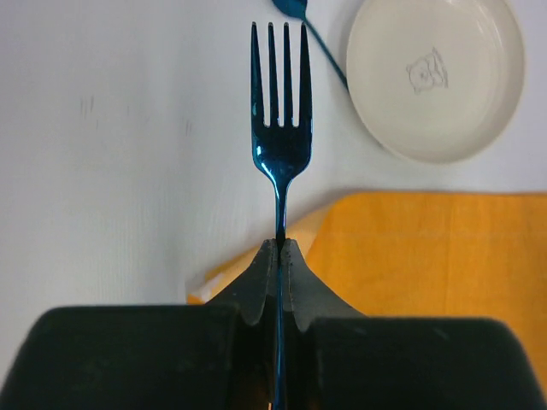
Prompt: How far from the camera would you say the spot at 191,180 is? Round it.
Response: roughly 32 cm

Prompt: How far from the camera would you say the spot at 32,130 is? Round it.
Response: roughly 30 cm

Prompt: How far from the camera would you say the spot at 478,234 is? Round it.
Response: roughly 38 cm

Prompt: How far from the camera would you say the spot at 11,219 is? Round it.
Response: roughly 30 cm

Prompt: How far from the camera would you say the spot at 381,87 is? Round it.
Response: roughly 35 cm

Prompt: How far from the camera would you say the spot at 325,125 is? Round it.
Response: roughly 34 cm

